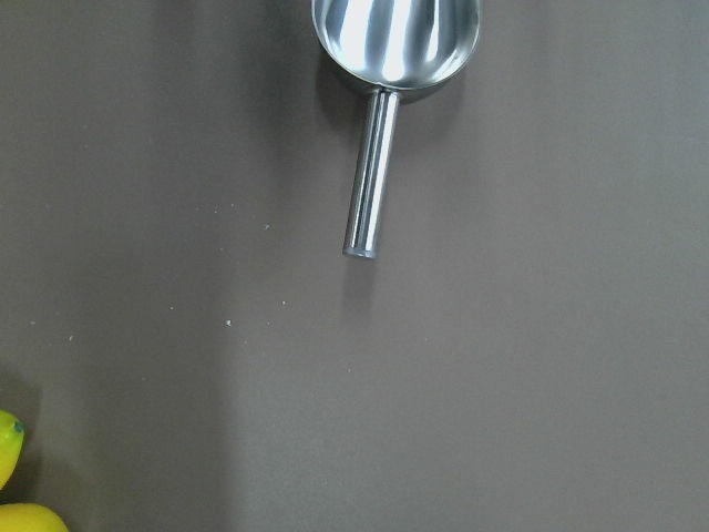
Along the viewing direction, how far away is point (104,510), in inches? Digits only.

12.8

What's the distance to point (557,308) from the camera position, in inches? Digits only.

13.5

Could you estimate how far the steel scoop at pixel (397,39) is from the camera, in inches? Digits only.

12.1

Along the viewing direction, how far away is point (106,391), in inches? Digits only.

12.7

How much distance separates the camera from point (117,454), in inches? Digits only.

12.7

